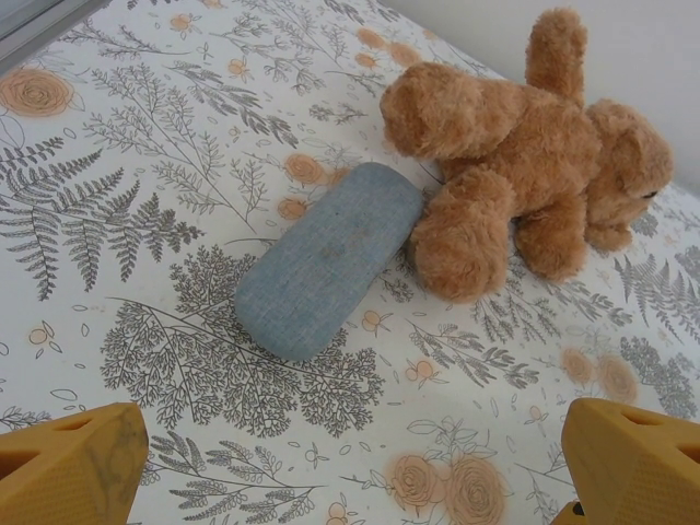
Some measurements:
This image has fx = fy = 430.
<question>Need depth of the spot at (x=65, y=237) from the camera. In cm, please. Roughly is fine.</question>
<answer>Roughly 24 cm</answer>
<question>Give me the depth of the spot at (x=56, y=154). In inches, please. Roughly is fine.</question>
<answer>Roughly 10 in</answer>
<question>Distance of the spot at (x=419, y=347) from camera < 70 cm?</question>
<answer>Yep</answer>
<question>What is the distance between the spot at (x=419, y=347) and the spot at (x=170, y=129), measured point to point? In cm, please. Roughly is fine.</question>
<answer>Roughly 23 cm</answer>
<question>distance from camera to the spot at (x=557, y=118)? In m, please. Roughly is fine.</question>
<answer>Roughly 0.33 m</answer>
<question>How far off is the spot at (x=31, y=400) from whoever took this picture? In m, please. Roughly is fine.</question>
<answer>Roughly 0.20 m</answer>
